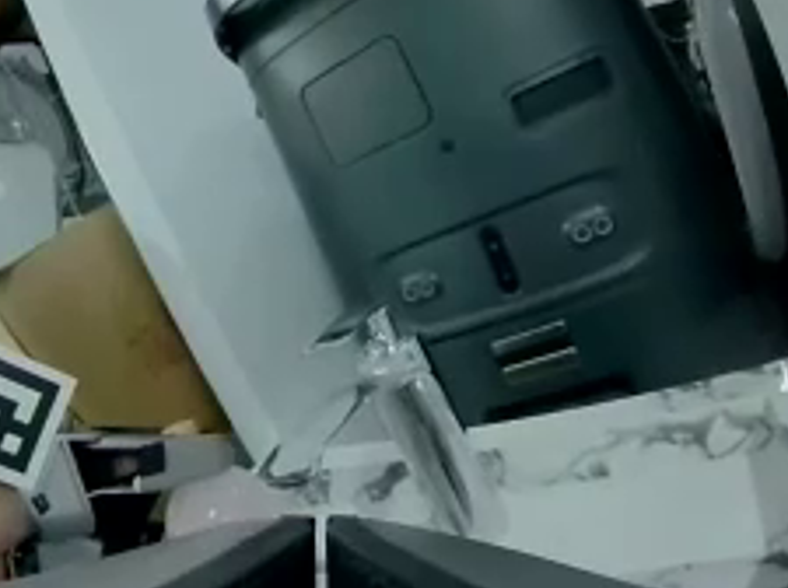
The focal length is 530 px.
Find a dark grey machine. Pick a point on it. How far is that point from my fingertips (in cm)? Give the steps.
Where the fingertips would meet: at (300, 501), depth ~ 10.7 cm
Dark grey machine: at (509, 173), depth ~ 60.4 cm
Forward = object depth - fingertip depth = 60.4 - 10.7 = 49.7 cm
Right of the fingertips ~ 21.5 cm
Down from the fingertips ~ -14.8 cm
Total distance = sqrt(forward**2 + right**2 + down**2) = sqrt(49.7**2 + 21.5**2 + (-14.8)**2) = 56.1 cm
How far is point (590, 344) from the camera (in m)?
0.612
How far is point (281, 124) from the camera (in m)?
0.758
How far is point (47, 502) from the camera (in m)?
0.242
